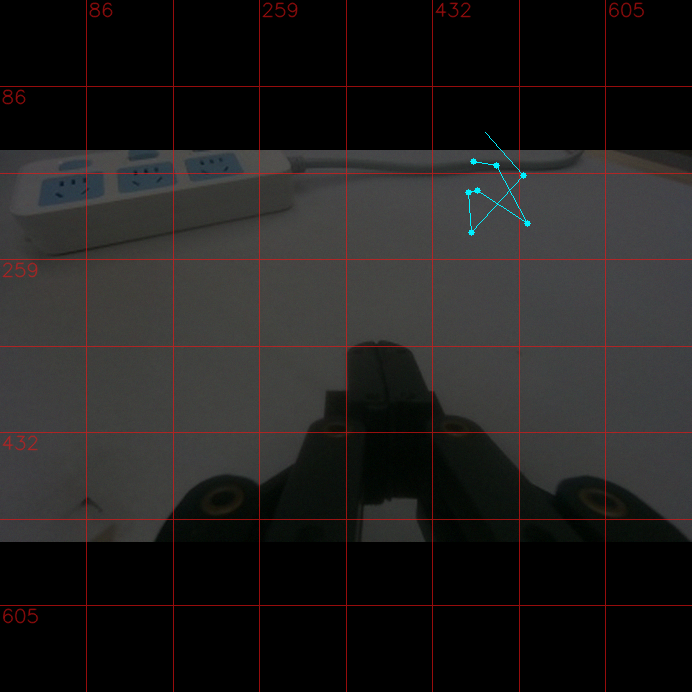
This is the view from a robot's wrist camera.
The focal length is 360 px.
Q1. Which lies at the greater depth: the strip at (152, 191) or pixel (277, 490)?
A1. The strip at (152, 191).

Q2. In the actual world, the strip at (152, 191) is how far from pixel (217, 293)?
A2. About 3.1 in.

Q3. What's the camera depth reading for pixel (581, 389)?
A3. About 6.8 in.

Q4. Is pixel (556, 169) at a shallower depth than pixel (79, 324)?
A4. Nope.

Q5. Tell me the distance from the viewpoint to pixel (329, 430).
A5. About 3.0 in.

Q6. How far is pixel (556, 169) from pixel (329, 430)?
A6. About 14.1 in.

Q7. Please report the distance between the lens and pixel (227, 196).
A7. About 9.2 in.

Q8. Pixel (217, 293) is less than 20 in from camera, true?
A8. Yep.

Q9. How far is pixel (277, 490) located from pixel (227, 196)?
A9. About 8.7 in.

